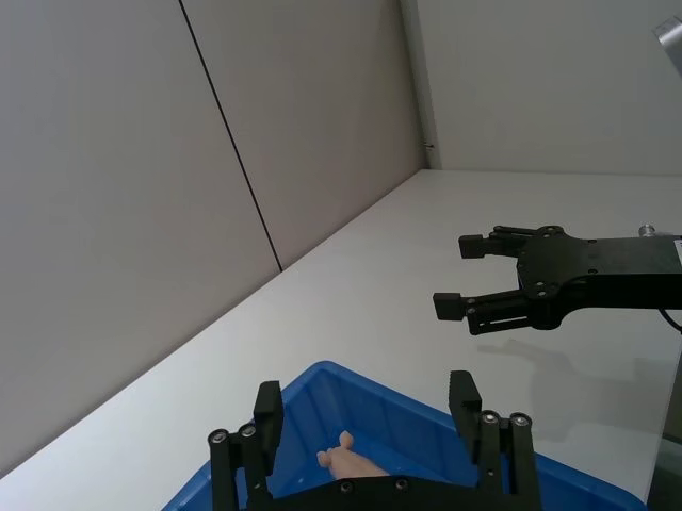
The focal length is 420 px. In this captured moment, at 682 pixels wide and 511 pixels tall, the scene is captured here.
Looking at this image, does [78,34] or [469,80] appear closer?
[78,34]

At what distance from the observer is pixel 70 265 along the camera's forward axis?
452mm

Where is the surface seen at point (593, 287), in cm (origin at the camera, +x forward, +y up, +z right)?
(24.0, -2.2, 14.4)

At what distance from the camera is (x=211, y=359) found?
0.51m

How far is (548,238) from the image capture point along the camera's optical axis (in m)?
0.29

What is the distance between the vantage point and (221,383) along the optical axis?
0.47 meters

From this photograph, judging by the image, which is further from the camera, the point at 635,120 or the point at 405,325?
the point at 635,120

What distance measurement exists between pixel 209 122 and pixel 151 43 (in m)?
0.11

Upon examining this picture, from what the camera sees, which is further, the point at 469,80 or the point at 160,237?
the point at 469,80

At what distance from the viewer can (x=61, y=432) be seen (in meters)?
0.47

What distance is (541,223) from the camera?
0.60 m

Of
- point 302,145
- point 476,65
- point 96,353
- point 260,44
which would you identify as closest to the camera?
point 96,353

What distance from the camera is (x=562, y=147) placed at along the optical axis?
2.272ft

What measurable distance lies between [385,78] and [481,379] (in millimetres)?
580

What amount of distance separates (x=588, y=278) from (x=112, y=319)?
489 mm

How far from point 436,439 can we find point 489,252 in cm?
14.8

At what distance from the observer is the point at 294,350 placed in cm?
49.2

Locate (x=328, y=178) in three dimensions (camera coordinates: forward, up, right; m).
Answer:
(0.721, 0.122, -0.024)

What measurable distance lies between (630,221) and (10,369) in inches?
29.22

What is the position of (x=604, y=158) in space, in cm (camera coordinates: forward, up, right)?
(66.0, 14.5, 41.5)

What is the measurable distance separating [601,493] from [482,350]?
0.678 feet

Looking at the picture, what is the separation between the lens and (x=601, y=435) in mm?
318

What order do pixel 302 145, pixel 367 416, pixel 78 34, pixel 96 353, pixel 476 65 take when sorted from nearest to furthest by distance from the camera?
pixel 367 416 → pixel 78 34 → pixel 96 353 → pixel 302 145 → pixel 476 65
